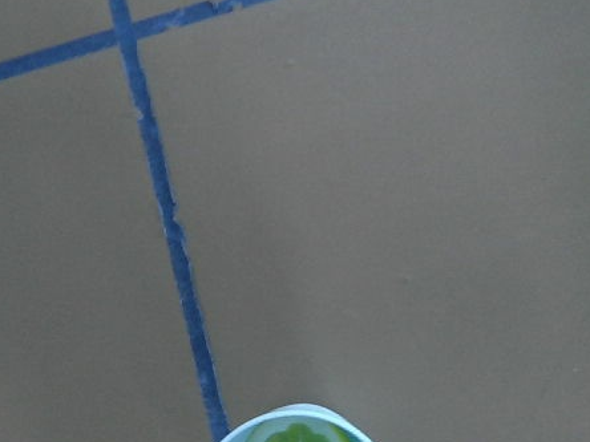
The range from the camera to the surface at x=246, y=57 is 32.6 centimeters.
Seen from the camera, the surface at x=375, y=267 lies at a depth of 30.9 centimeters.
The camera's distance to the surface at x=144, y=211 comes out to 31.8 centimeters.
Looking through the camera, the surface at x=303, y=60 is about 32.4 centimeters away.
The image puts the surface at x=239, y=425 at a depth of 30.1 centimeters.
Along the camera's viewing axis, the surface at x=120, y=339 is 30.9 centimeters out.
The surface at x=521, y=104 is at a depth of 31.6 centimeters.
